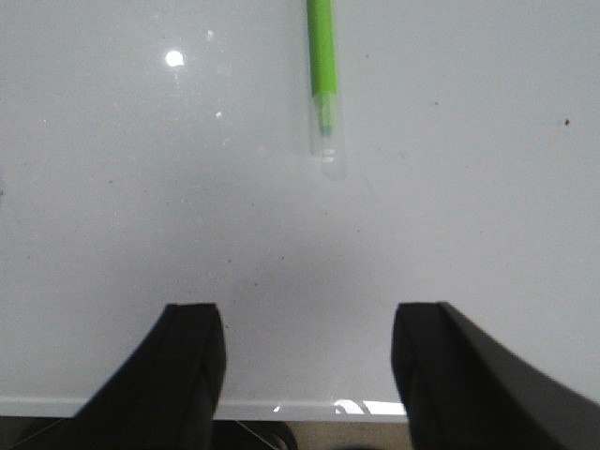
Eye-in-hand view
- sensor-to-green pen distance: 28.7 centimetres
